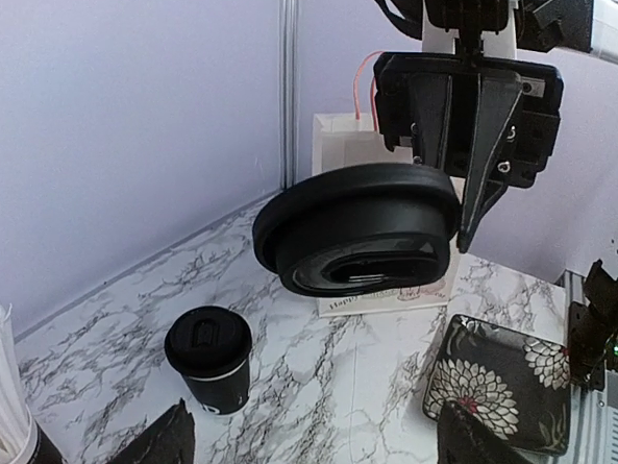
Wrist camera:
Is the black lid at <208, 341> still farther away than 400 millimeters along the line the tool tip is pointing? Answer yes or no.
No.

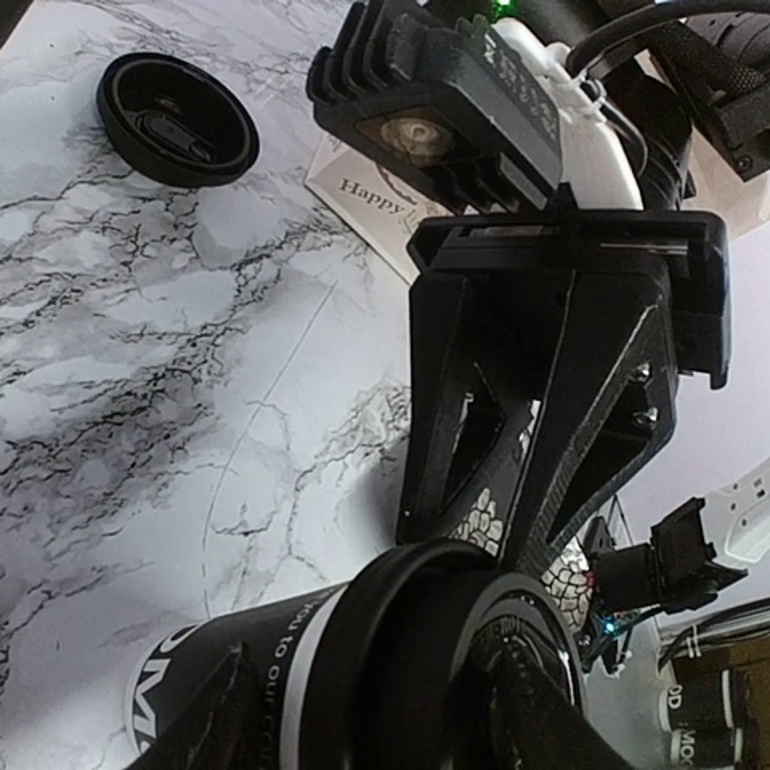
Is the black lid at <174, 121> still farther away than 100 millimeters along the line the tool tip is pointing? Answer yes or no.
Yes.

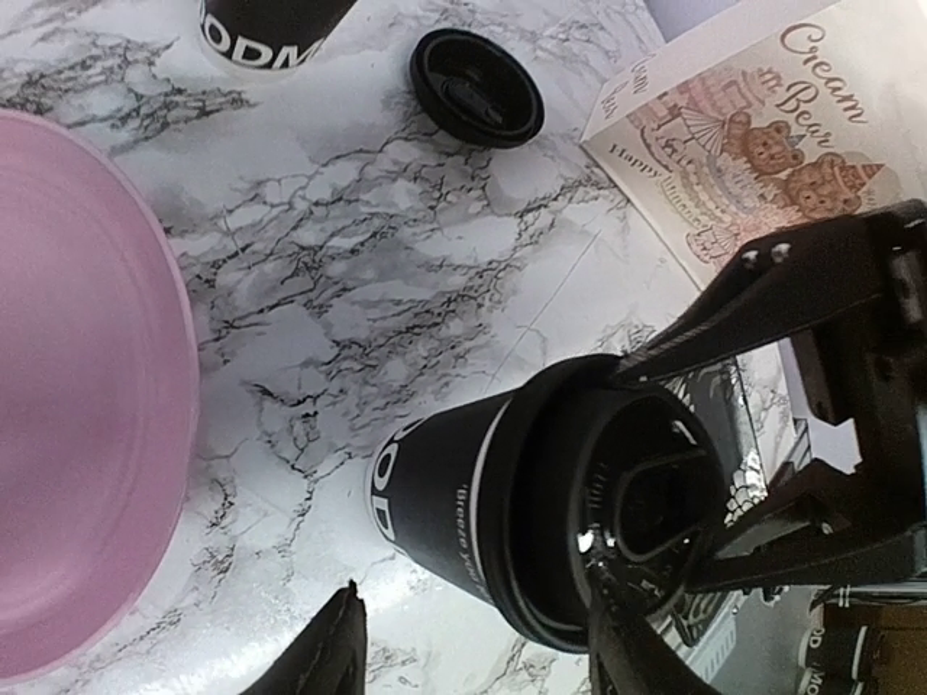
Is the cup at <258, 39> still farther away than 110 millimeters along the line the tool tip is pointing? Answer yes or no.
Yes.

